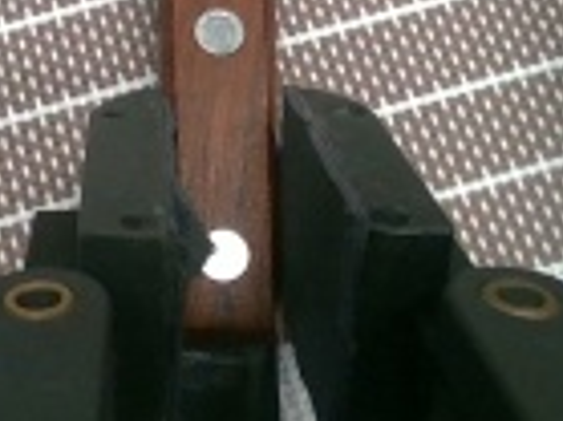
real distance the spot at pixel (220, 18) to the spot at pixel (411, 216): 3cm.
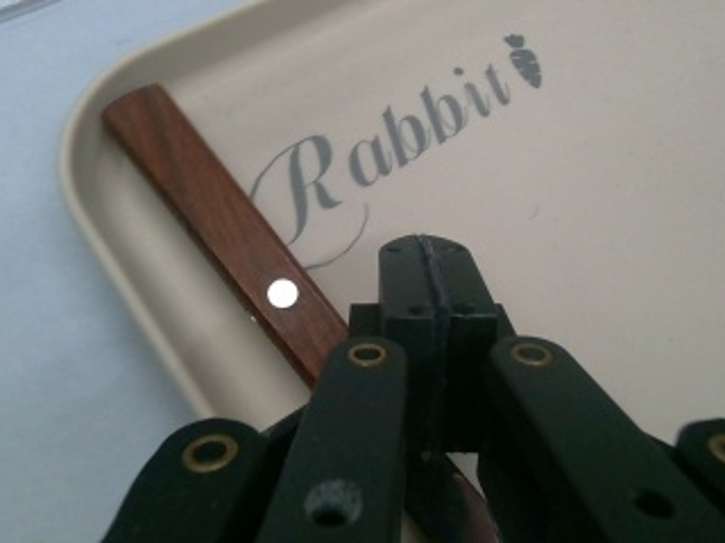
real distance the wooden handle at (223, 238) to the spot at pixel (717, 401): 12cm.
